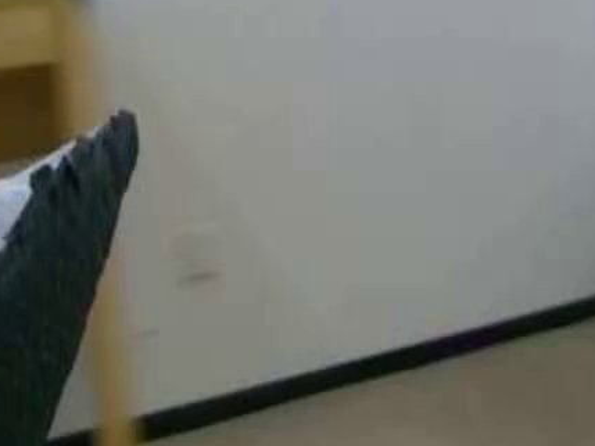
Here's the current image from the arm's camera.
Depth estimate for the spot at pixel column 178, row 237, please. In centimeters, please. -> roughly 176.0 cm
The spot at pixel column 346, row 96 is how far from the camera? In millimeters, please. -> roughly 1793 mm
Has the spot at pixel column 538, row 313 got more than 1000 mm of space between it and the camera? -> yes
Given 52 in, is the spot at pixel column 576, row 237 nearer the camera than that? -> no
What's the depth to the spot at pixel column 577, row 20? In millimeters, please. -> roughly 1865 mm
